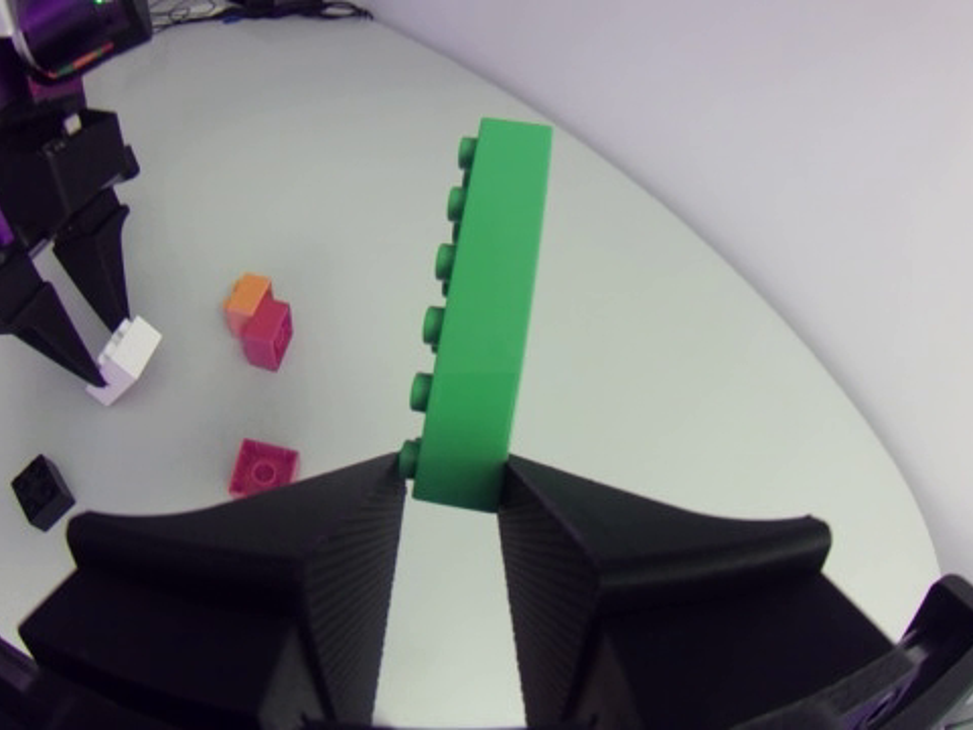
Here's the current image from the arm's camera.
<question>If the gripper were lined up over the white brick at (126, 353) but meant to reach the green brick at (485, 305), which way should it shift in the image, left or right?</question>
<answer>Right</answer>
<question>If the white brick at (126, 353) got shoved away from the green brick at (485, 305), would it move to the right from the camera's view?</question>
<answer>No</answer>
